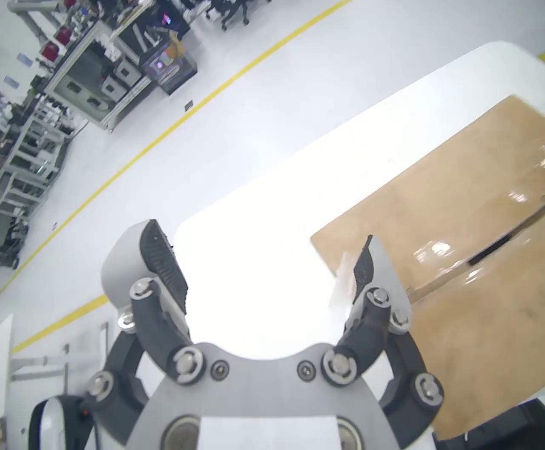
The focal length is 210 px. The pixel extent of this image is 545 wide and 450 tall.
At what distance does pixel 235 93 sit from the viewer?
179.9cm

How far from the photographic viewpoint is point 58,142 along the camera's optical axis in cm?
377.6

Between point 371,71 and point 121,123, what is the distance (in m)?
3.293

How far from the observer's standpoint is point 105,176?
2.513 meters

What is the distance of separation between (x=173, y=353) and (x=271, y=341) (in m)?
0.405

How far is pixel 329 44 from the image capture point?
1.475 m

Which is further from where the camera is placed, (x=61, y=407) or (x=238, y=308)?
(x=61, y=407)

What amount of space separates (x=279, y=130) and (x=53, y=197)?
4219mm

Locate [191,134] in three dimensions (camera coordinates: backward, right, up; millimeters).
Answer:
(-1903, -694, 878)

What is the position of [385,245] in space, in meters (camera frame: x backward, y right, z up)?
(-0.230, 0.138, -0.020)

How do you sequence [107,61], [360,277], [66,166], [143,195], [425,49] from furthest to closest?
[66,166] > [107,61] > [143,195] > [425,49] > [360,277]

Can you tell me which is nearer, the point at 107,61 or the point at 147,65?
the point at 147,65

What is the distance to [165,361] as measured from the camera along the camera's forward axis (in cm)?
6.1

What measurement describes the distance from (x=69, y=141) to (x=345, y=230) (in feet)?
19.274

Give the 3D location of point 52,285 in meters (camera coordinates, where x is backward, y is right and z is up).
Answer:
(-2.273, -2.570, -0.703)

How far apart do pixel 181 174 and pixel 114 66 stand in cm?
221.0

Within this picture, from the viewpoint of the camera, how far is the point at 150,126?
2382 millimetres

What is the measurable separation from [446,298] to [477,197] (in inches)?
4.44

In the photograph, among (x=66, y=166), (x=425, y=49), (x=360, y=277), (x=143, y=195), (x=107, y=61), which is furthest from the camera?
(x=66, y=166)

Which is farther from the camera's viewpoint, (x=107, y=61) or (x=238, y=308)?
(x=107, y=61)

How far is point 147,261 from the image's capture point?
87mm

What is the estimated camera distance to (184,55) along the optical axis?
2.182 meters

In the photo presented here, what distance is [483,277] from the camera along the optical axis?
180mm
